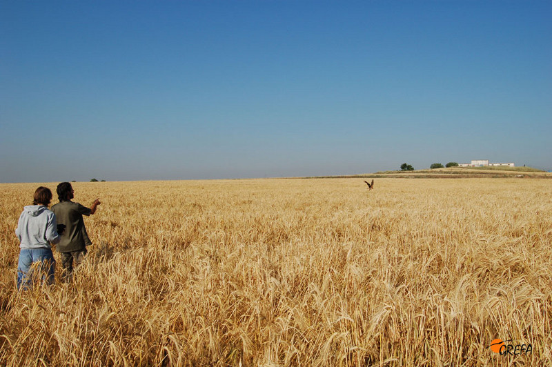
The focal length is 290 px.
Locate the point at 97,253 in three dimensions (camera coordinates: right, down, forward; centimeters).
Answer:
(-315, 124, 504)

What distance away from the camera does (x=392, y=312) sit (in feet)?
7.14

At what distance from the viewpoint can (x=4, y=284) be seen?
321 cm

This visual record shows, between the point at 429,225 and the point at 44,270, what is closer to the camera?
the point at 44,270

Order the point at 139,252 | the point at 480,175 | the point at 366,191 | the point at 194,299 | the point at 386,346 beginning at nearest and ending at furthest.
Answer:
the point at 386,346, the point at 194,299, the point at 139,252, the point at 366,191, the point at 480,175

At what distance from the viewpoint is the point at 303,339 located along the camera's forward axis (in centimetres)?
213

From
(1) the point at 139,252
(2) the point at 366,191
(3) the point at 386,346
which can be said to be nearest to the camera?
(3) the point at 386,346

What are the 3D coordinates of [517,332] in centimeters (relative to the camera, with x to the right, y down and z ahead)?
(178, 110, 210)

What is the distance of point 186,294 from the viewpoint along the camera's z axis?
279 cm

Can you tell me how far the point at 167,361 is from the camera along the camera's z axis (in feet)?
6.91

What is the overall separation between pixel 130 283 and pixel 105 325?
2.41 feet

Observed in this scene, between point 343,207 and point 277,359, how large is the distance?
10212mm

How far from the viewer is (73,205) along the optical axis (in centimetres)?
445

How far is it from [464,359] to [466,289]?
3.81 ft

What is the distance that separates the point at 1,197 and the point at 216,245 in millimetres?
21753

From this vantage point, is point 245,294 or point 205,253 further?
point 205,253

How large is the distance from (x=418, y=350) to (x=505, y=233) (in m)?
5.60

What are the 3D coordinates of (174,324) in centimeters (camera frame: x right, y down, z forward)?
(-85, 118, 239)

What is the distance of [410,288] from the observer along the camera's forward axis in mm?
3207

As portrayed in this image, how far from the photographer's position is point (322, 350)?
5.99ft

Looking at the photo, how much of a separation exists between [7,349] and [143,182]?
200 feet

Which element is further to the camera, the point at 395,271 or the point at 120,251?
the point at 120,251

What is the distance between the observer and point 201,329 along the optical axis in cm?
216
